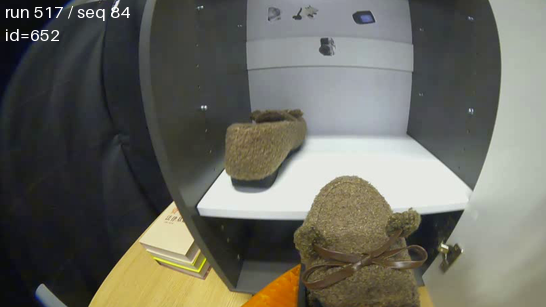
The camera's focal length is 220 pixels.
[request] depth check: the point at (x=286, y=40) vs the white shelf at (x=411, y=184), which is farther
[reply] The point at (x=286, y=40)
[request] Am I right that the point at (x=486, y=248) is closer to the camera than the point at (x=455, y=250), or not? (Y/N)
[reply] Y
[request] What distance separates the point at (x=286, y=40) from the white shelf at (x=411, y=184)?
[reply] 39.4 cm
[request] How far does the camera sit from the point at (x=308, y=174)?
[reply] 30.9 cm
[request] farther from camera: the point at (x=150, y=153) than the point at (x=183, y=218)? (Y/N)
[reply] Y
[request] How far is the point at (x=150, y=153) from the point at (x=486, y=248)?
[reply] 96.7 cm
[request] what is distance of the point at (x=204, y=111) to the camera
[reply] 28.6 cm
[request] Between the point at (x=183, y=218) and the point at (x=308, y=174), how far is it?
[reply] 18.2 cm
